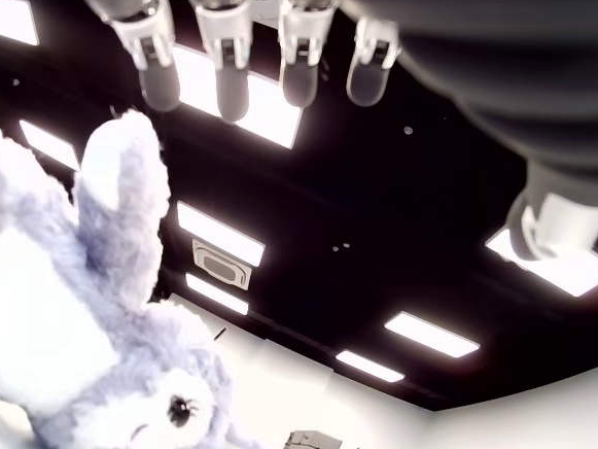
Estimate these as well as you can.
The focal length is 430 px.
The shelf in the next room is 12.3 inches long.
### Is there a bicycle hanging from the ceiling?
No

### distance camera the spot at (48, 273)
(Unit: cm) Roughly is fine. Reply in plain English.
Looks like 14 cm.

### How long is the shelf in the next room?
12.3 inches

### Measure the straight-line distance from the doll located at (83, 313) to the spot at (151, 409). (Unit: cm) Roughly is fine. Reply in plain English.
It comes to 5 cm.

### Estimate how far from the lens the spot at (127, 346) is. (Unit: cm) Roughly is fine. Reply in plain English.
Estimated at 17 cm.

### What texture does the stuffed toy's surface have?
Soft and fluffy

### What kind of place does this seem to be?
It's an indoor room with white walls and a dark ceiling fitted with bright rectangular lights.

